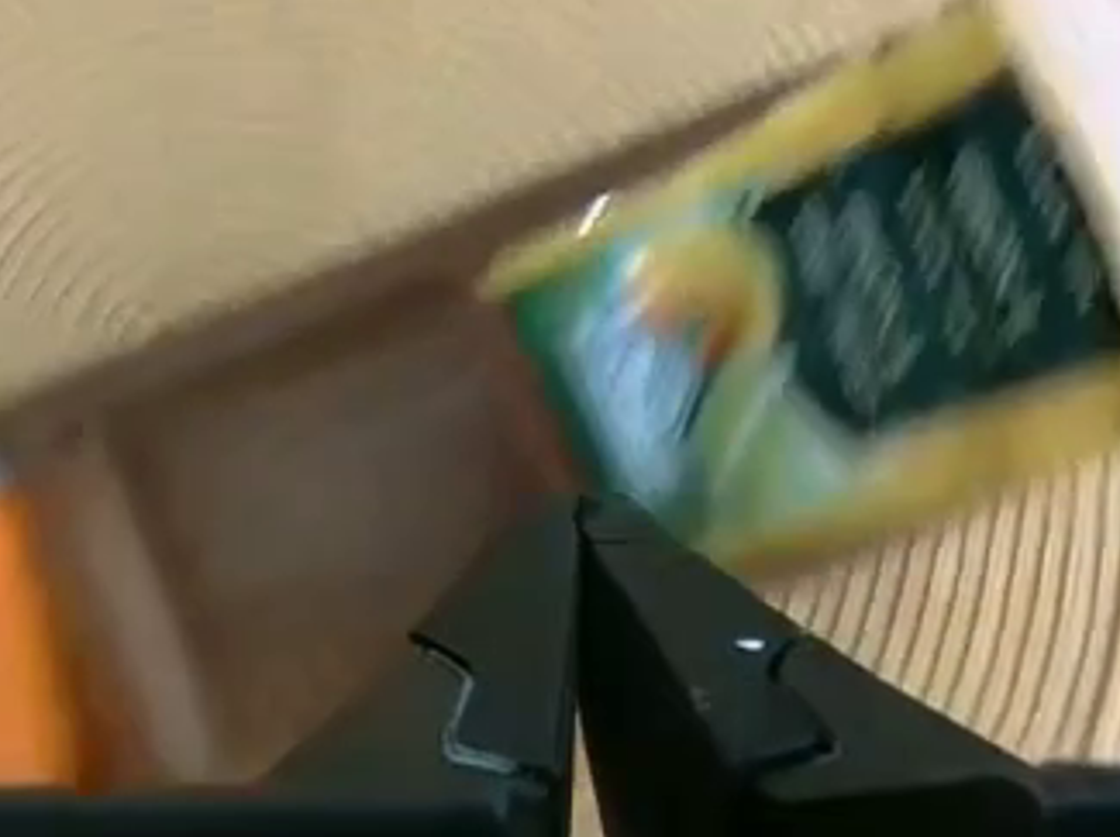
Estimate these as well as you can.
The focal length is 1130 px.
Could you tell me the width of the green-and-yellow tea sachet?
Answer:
9.7 centimeters
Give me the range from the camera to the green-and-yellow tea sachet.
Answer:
18.9 centimeters
